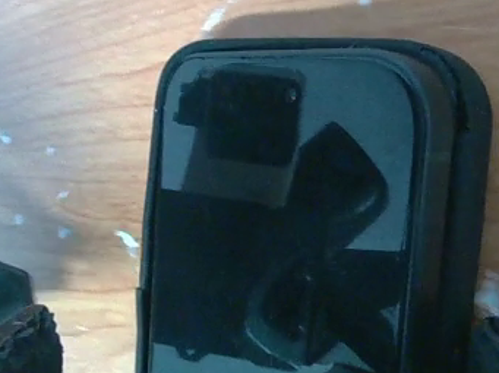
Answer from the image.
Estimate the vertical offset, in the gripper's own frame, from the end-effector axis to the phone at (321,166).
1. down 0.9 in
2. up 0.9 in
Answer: 2
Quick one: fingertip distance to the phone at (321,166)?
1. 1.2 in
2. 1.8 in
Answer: 1
